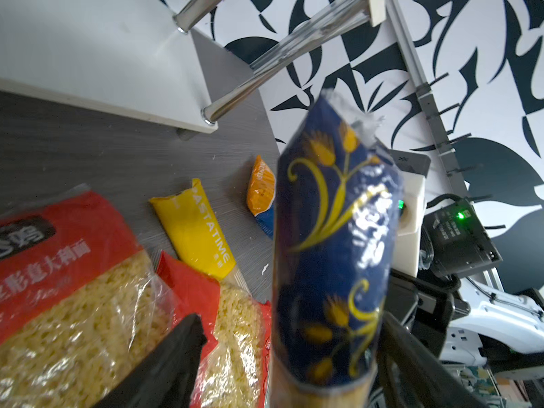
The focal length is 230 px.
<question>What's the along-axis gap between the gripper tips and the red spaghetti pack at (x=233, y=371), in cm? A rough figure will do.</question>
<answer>I'd say 11 centimetres.</answer>
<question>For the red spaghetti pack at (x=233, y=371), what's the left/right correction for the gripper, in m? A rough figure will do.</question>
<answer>It comes to 0.07 metres left.</answer>
